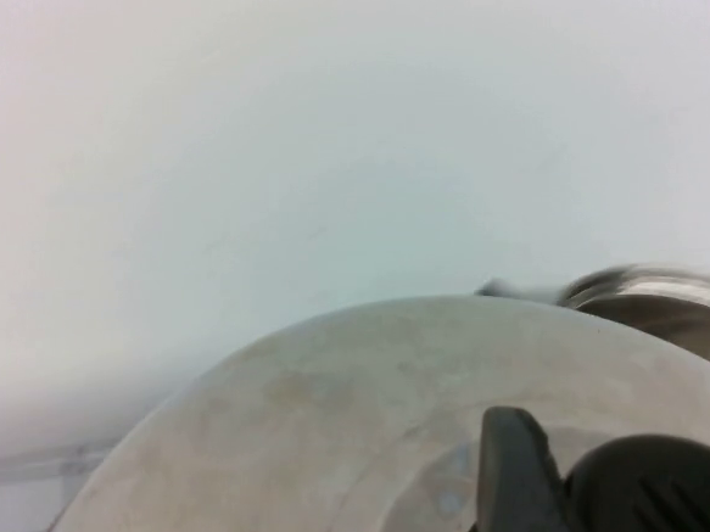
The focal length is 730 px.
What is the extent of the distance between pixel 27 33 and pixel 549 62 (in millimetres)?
252

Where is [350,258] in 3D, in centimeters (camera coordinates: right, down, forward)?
(-0.3, -0.4, 41.3)

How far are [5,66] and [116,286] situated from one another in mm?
117

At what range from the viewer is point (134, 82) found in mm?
315

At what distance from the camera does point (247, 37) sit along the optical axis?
0.322 m

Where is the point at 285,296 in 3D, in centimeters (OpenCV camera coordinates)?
(-3.9, 1.7, 41.1)

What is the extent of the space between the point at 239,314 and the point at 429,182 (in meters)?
0.128

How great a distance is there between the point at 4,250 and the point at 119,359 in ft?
0.286

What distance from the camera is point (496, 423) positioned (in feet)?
0.346

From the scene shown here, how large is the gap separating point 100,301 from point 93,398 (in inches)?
2.53

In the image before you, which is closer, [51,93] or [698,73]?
[51,93]

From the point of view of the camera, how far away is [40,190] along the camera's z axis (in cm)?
32.5

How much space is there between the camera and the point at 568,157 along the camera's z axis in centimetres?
43.5

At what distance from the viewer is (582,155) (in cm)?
43.9

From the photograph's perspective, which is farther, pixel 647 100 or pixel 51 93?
pixel 647 100

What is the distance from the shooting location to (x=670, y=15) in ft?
1.323

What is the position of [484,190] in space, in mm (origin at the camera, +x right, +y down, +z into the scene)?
(74, -43, 424)

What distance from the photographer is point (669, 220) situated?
50.3 cm

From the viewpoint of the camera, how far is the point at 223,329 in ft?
1.334

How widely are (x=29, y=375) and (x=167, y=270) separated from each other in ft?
0.290
